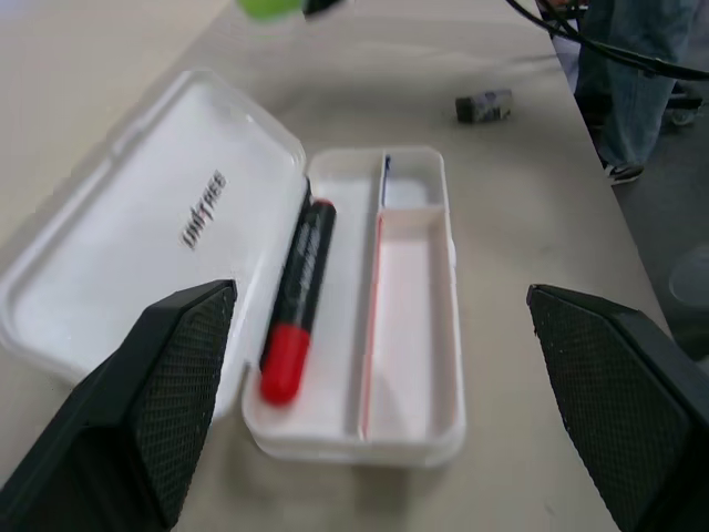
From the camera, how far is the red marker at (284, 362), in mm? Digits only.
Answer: 170
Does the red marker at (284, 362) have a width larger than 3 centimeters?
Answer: no
